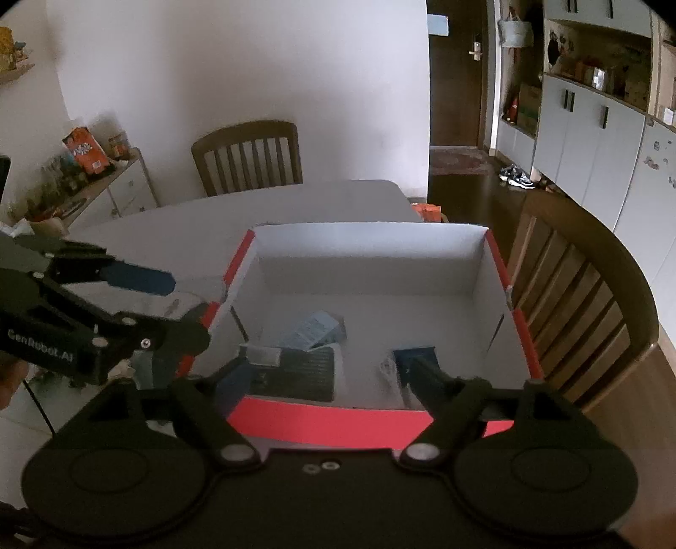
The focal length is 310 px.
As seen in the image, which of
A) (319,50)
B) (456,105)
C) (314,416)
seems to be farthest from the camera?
(456,105)

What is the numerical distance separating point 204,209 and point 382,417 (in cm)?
62.8

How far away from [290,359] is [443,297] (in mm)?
227

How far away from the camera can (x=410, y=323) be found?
1.230ft

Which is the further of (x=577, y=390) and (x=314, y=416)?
(x=577, y=390)

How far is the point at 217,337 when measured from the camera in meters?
0.28

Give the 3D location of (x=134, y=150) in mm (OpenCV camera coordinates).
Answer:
(-900, -631, 1138)

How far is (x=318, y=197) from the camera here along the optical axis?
0.63 m

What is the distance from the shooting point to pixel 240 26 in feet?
2.78

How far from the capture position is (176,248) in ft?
1.84

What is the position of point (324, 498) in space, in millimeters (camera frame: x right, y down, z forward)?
(-1, 33, 41)

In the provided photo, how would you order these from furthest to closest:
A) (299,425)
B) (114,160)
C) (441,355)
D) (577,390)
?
(114,160), (577,390), (441,355), (299,425)

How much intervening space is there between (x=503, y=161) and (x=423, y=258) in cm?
286.1

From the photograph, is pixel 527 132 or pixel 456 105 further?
pixel 456 105

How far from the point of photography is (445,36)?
1999 mm

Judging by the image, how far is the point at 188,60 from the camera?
36.09 inches

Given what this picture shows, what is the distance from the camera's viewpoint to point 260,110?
1.12m

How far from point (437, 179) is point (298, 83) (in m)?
1.64

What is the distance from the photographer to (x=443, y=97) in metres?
2.43

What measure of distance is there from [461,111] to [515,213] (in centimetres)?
131.5

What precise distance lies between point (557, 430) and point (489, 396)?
1.11 inches

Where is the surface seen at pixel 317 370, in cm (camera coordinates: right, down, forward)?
(-1.2, 7.3, 27.4)

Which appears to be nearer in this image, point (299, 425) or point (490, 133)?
point (299, 425)
